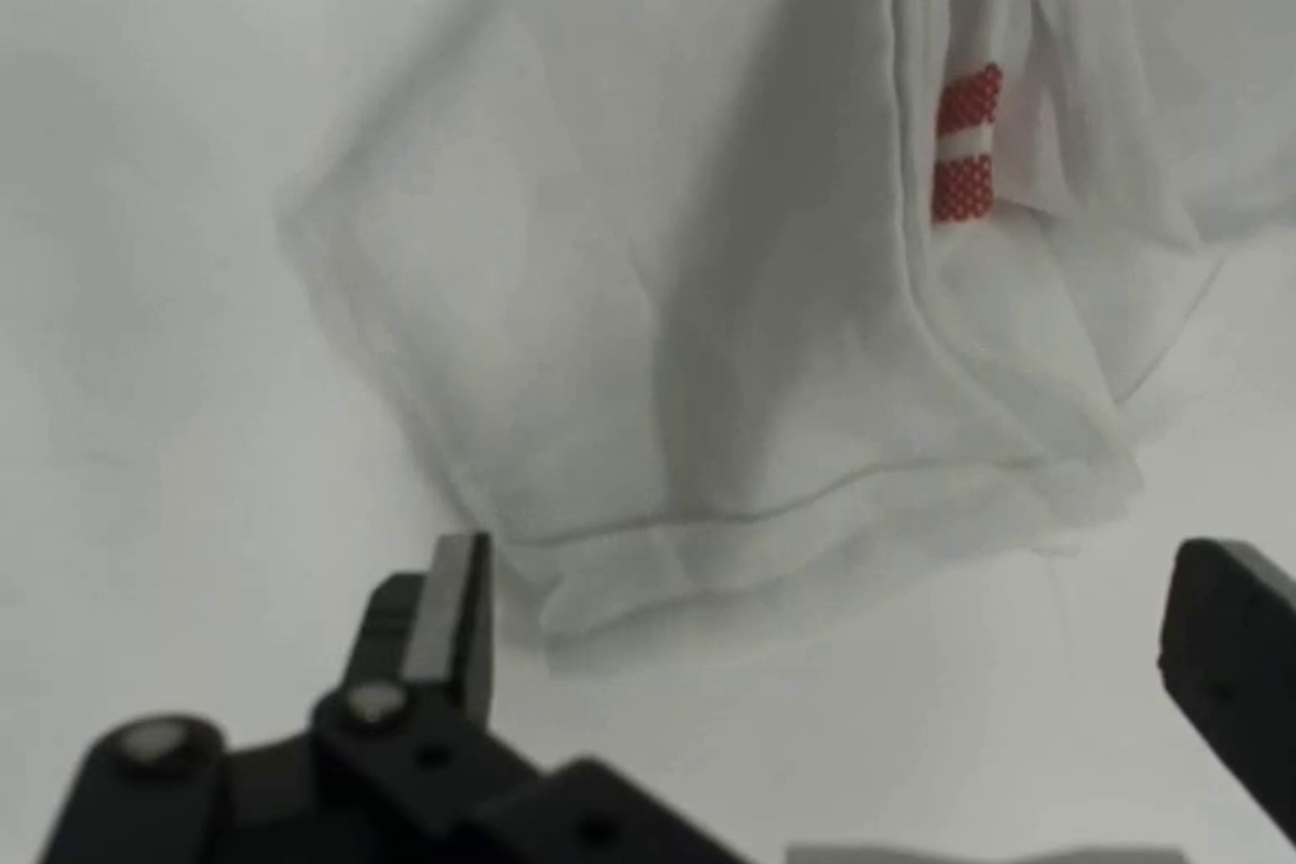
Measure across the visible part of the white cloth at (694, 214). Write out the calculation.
Physical size ≈ 20.1 cm
Edge pixels: (311, 290), (1204, 113)
Size in pixels = √((1204 - 311)² + (290 - 113)²) = 910 px
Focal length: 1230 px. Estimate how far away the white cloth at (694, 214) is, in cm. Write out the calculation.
Distance = focal length · physical size / size in pixels = 1230 · 20.1 / 910 = 27.2 cm
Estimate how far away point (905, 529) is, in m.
0.309
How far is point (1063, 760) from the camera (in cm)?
33.8
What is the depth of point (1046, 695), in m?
0.329
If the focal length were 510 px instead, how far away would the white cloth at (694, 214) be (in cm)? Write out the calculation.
Distance = focal length · physical size / size in pixels = 510 · 20.1 / 910 = 11.3 cm
